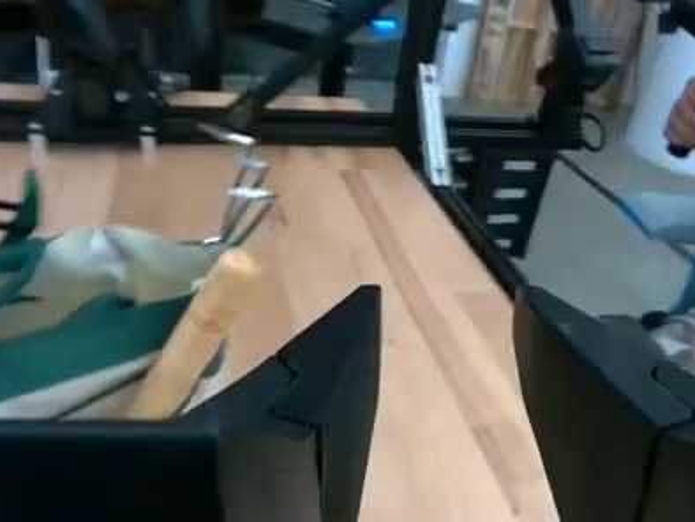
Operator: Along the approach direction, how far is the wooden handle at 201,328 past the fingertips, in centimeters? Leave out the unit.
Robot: 8.1
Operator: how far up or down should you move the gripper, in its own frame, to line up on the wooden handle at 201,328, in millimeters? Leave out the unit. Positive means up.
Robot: -54
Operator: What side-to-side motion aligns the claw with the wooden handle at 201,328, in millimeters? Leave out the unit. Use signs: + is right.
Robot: -79
